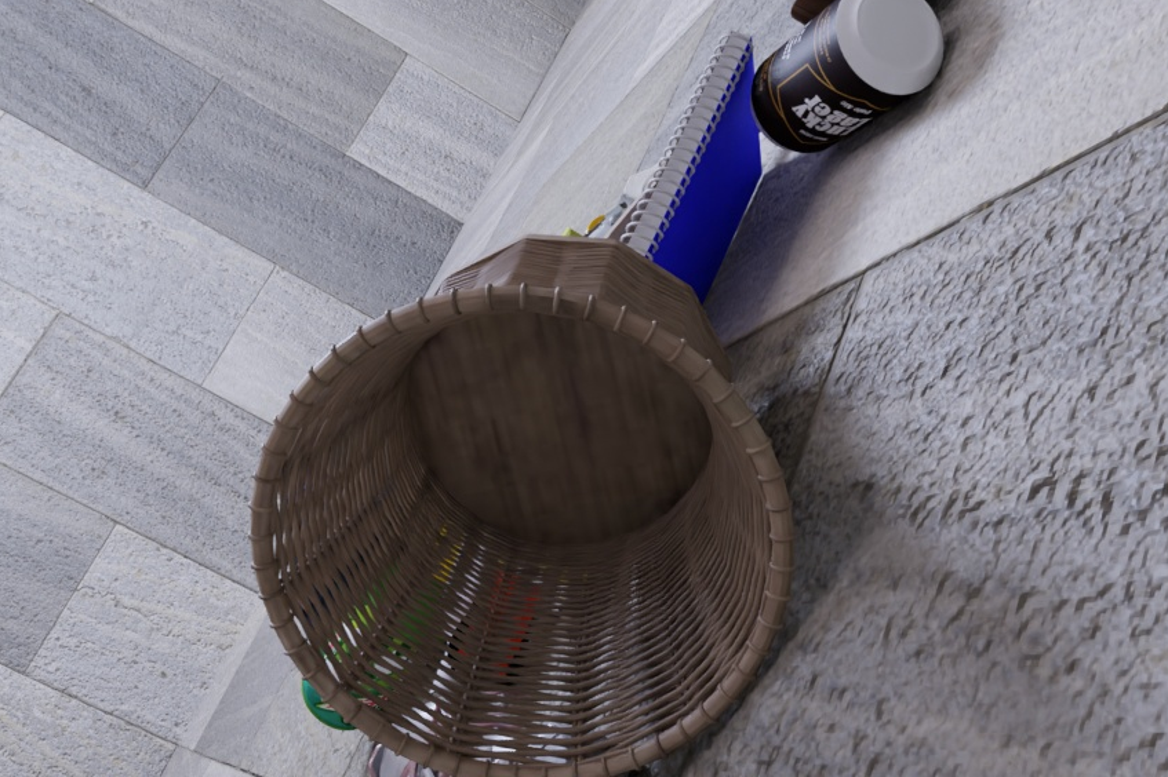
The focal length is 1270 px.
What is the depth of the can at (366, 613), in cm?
106.7
